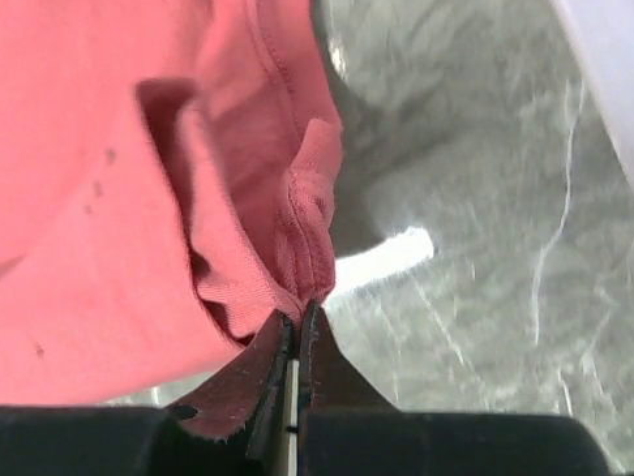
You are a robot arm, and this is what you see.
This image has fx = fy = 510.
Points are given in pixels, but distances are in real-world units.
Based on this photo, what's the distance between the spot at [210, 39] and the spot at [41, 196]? About 13.6 cm.
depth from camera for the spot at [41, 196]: About 28.0 cm.
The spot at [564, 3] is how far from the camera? About 18.1 cm.
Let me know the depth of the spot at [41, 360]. About 22.9 cm.
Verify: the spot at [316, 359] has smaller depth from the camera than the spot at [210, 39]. Yes.
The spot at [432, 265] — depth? About 23.0 cm.
